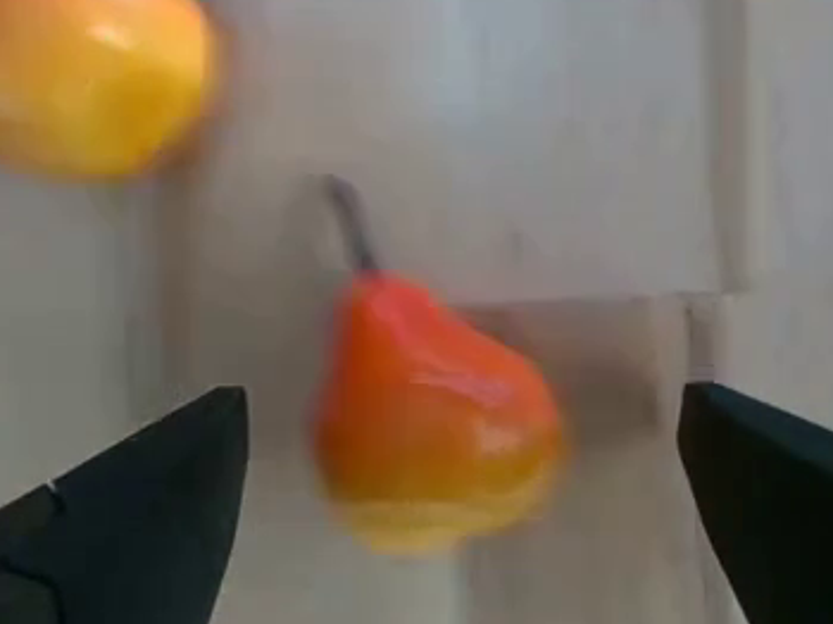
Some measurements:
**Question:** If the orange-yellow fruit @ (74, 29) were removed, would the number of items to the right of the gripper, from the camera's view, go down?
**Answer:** no

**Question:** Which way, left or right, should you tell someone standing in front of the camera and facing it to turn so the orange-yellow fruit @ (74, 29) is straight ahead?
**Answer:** right

